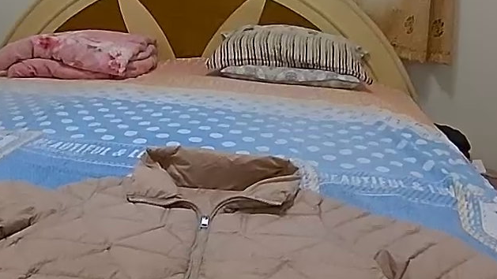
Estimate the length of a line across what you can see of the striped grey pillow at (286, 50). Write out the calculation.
True span ≈ 58.7 cm
Edge pixels: (218, 45), (364, 57)
Span in pixels = √((364 − 218)² + (57 − 45)²) = 146 px
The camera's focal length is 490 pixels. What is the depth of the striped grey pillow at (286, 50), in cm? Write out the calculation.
Depth = focal length × true span / span in pixels = 490 × 58.7 / 146 = 197.0 cm
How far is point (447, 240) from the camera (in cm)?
57.4
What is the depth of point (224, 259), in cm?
55.8
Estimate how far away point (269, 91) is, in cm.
163.4
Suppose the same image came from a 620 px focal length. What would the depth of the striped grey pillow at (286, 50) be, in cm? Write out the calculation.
Depth = focal length × true span / span in pixels = 620 × 58.7 / 146 = 249.3 cm
